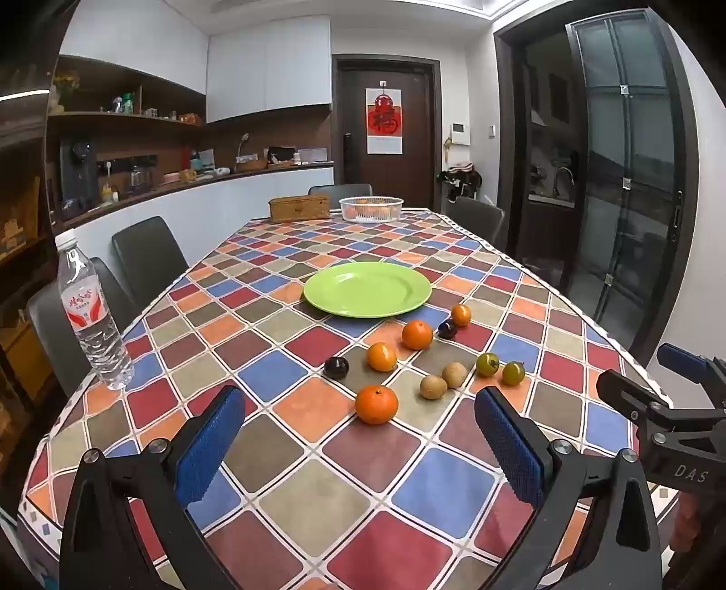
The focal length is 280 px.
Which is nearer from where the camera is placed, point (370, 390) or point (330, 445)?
point (330, 445)

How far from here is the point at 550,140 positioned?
2.046 meters

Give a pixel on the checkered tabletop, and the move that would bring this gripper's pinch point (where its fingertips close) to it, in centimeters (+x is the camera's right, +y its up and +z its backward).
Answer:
(281, 454), offset (-7.2, -9.9, -9.4)

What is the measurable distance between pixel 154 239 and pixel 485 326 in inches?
51.40

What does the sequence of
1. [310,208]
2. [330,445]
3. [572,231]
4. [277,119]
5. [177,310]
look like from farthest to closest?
[277,119], [572,231], [310,208], [177,310], [330,445]

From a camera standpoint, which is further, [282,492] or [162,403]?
[162,403]

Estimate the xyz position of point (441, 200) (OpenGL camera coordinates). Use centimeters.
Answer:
(76.9, 102.3, -243.5)

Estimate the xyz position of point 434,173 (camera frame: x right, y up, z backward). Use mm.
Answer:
(699, 1282, -2361)

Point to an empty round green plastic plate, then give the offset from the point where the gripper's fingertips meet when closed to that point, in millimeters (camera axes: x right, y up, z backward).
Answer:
[368, 289], offset (15, 69, -378)

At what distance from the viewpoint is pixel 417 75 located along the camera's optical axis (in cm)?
196.0

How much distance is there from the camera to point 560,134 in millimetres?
1974

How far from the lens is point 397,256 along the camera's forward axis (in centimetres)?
68.4

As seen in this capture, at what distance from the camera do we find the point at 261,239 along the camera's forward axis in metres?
0.900

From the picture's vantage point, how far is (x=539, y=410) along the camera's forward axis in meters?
0.249

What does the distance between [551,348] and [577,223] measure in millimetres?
1373

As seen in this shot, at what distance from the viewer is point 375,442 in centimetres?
23.8

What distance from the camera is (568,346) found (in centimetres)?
34.2

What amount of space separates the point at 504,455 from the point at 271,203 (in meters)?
1.196

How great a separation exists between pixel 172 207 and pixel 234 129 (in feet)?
4.048
